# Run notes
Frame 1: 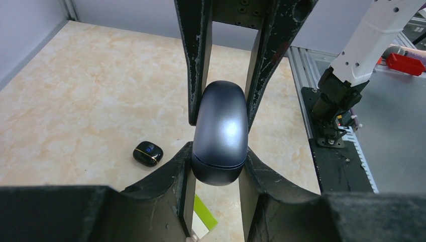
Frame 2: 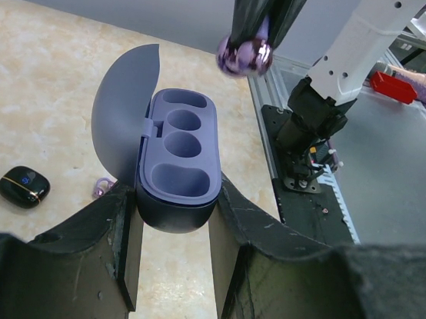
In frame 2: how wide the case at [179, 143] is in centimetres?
About 5.8 centimeters across.
